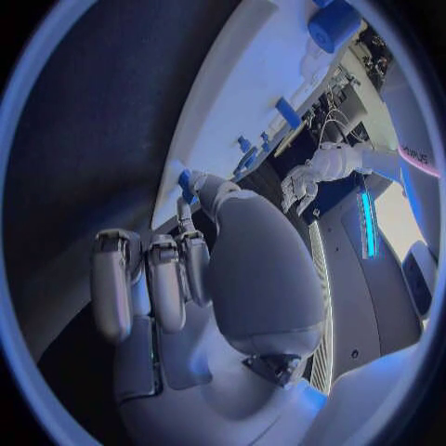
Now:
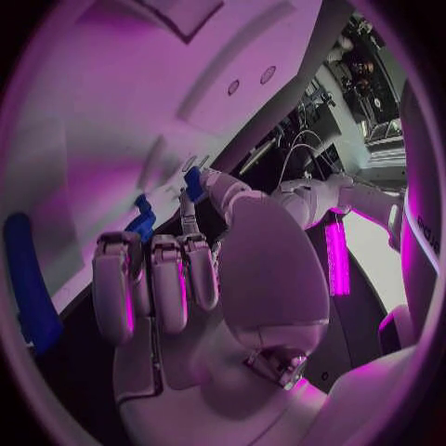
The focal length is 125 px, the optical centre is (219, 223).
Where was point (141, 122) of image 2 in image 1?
[286, 99]
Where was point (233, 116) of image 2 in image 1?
[299, 103]
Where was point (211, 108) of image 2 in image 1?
[297, 99]
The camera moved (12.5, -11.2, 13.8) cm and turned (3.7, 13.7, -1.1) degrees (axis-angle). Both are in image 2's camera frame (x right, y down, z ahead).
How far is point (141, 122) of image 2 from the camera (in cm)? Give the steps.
Match in image 1: (286, 99)
Lens distortion: too large to triangulate
Depth ~ 5.7 cm
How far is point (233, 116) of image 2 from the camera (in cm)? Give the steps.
Match in image 1: (299, 103)
Lens distortion: too large to triangulate
Depth ~ 13.5 cm
